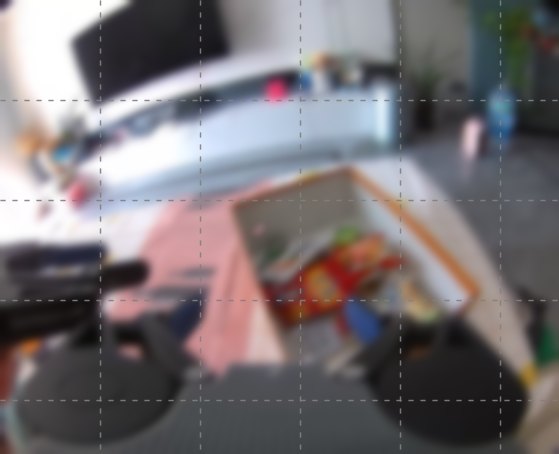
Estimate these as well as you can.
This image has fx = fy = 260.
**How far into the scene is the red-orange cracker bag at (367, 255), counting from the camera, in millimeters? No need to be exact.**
325 mm

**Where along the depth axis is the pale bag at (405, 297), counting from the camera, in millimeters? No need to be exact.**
294 mm

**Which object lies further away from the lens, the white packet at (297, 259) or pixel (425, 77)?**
pixel (425, 77)

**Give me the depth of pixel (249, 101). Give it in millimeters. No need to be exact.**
1738 mm

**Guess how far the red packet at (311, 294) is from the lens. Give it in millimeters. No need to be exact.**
346 mm

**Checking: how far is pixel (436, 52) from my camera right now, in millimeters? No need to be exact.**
1371 mm

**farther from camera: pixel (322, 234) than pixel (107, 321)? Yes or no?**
yes

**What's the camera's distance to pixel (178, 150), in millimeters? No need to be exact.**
1733 mm

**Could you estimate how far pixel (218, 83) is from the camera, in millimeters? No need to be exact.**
1645 mm

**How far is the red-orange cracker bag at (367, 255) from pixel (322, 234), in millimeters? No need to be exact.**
157 mm

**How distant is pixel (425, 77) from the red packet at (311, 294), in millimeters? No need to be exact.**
1875 mm

